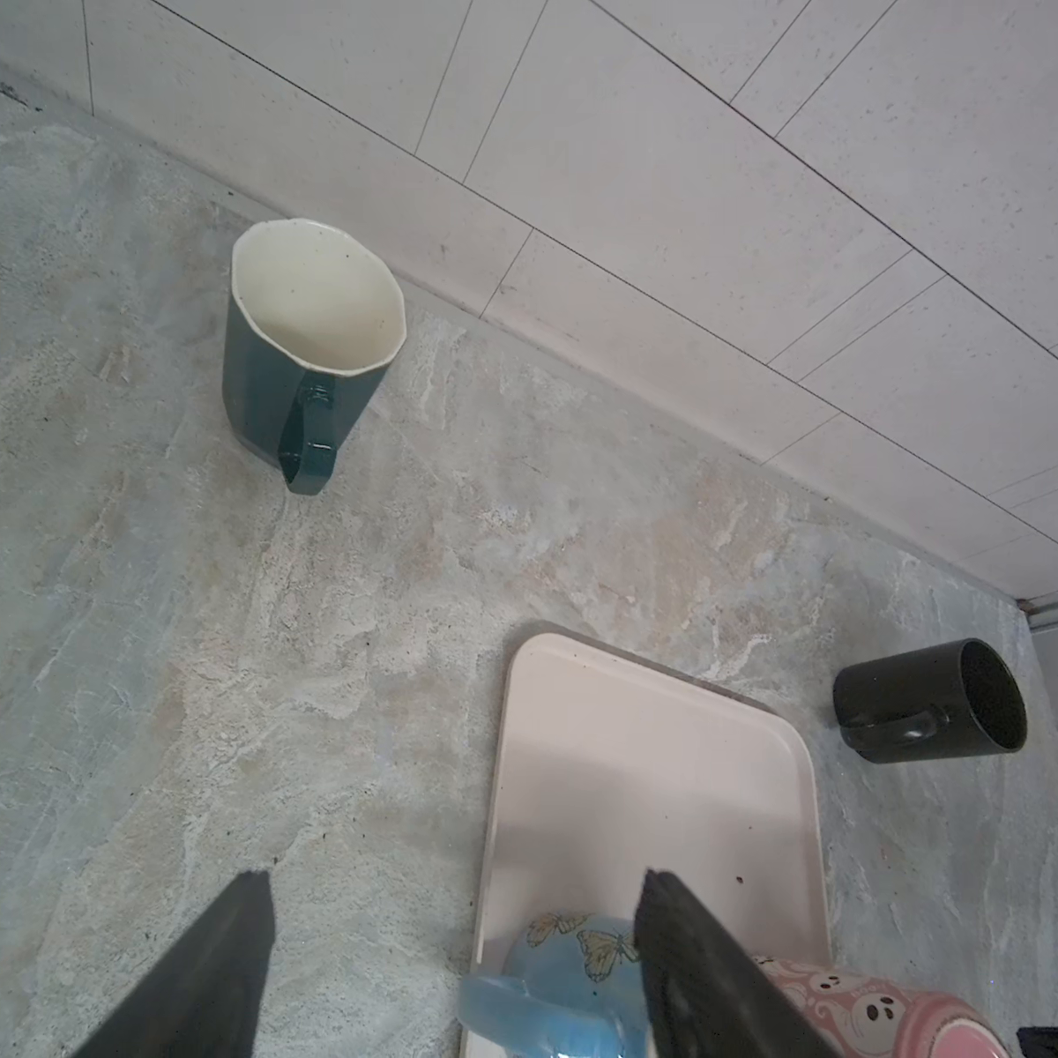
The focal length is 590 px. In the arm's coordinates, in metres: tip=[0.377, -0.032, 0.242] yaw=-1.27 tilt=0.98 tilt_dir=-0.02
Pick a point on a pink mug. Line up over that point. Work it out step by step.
Pink mug: pixel (875, 1019)
Where the gripper would land: (243, 877)
Offset right in the picture ≈ 0.298 m
Offset up in the picture ≈ -0.062 m
Picture right, in the arm's axes = (cos(yaw), sin(yaw)) = (cos(-1.27), sin(-1.27)) = (0.296, -0.955)
Picture up, in the arm's axes = (-sin(yaw), cos(yaw)) = (0.955, 0.296)
Move = offset right * picture right + offset up * picture up = 0.298 * (0.296, -0.955) + (-0.062) * (0.955, 0.296) = (0.029, -0.303) m
New position = tip + move = (0.377, -0.032) + (0.029, -0.303) = (0.406, -0.335) m
Distance to move = sqrt(0.029^2 + (-0.303)^2) = 0.304 m
Lined up before the move (within 0.02 m)? 0.304 >= 0.02, so no
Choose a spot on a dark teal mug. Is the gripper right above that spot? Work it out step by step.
Dark teal mug: pixel (316, 317)
Where the gripper would land: (243, 877)
Offset right in the picture ≈ -0.008 m (measured parallel to the ground, though from here the point appears right of the landing spot)
Offset up in the picture ≈ 0.267 m
Picture right, in the arm's axes = (cos(yaw), sin(yaw)) = (cos(-1.27), sin(-1.27)) = (0.296, -0.955)
Picture up, in the arm's axes = (-sin(yaw), cos(yaw)) = (0.955, 0.296)
Move = offset right * picture right + offset up * picture up = -0.008 * (0.296, -0.955) + 0.267 * (0.955, 0.296) = (0.253, 0.087) m
New position = tip + move = (0.377, -0.032) + (0.253, 0.087) = (0.630, 0.055) m
Distance to move = sqrt(0.253^2 + 0.087^2) = 0.268 m
Lined up (within 0.02 m)? 0.268 >= 0.02, so no
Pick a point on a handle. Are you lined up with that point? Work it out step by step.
Handle: pixel (310, 438)
Where the gripper would land: (243, 877)
Offset right in the picture ≈ -0.009 m (measured parallel to the ground, though from here the point appears right of the landing spot)
Offset up in the picture ≈ 0.168 m
Picture right, in the arm's axes = (cos(yaw), sin(yaw)) = (cos(-1.27), sin(-1.27)) = (0.296, -0.955)
Picture up, in the arm's axes = (-sin(yaw), cos(yaw)) = (0.955, 0.296)
Move = offset right * picture right + offset up * picture up = -0.009 * (0.296, -0.955) + 0.168 * (0.955, 0.296) = (0.158, 0.058) m
New position = tip + move = (0.377, -0.032) + (0.158, 0.058) = (0.535, 0.026) m
Distance to move = sqrt(0.158^2 + 0.058^2) = 0.168 m
Lined up (within 0.02 m)? 0.168 >= 0.02, so no
